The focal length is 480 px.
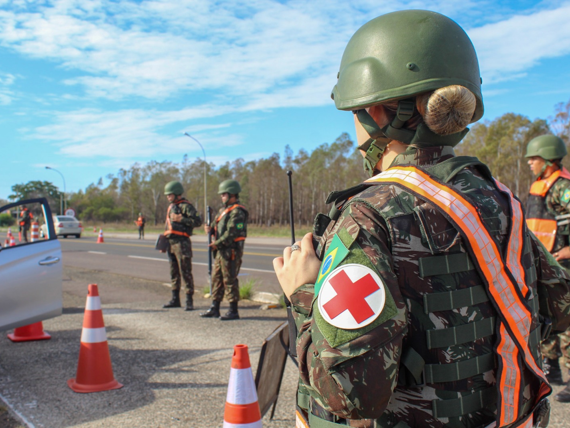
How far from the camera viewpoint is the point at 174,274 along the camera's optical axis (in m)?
8.08

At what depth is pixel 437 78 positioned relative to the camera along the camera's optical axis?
4.72 ft

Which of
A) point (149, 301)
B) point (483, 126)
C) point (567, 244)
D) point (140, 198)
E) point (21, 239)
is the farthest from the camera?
point (140, 198)

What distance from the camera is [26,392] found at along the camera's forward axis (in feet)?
13.0

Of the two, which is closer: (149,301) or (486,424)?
(486,424)

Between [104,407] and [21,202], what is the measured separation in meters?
2.56

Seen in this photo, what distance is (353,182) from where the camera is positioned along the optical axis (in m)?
57.0

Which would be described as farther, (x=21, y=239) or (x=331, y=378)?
(x=21, y=239)

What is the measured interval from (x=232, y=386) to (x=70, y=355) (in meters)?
3.37

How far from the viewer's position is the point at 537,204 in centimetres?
432

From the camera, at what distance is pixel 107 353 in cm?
418

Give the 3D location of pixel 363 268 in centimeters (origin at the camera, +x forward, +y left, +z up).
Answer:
(114, -19, -13)

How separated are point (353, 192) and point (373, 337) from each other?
428 millimetres

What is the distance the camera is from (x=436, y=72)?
4.76 ft

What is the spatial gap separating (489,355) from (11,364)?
190 inches

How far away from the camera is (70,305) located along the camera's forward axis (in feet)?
26.7

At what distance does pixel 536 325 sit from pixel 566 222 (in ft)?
10.6

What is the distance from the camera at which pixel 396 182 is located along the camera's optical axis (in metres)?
1.30

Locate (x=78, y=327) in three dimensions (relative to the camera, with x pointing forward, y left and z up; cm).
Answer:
(629, 274, -151)

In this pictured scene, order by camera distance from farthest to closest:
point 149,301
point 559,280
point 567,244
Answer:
point 149,301 > point 567,244 > point 559,280

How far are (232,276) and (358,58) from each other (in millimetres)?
5827

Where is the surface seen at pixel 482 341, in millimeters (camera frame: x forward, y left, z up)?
(1290, -532, -341)

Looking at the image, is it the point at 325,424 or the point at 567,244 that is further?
the point at 567,244
